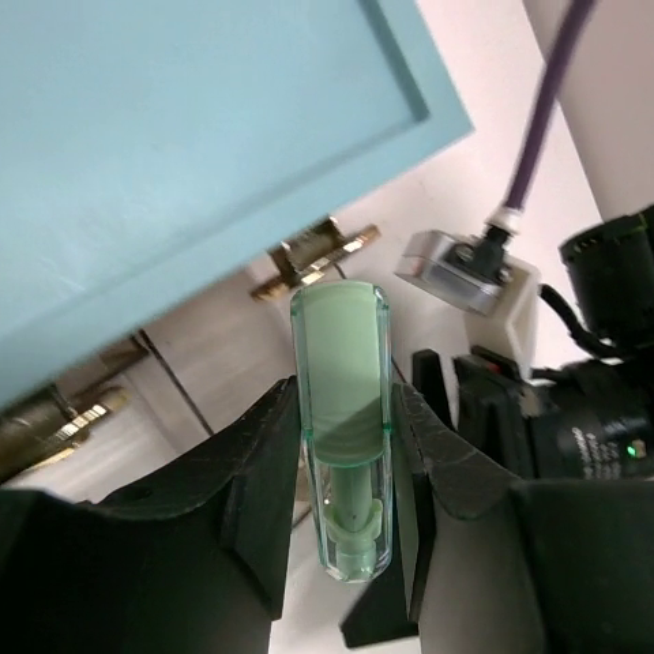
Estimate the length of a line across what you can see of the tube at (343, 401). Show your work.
Actual size ≈ 8.2 cm
Opposite edges: (338, 281), (352, 582)
Size in pixels = √((352 - 338)² + (582 - 281)²) = 301 px
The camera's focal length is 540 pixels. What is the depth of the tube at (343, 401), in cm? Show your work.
Depth = focal length · actual size / size in pixels = 540 · 8.2 / 301 = 14.7 cm
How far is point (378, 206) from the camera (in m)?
0.309
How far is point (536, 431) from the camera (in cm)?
20.3
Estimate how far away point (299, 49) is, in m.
0.110
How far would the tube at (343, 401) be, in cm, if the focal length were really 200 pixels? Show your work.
Depth = focal length · actual size / size in pixels = 200 · 8.2 / 301 = 5.4 cm
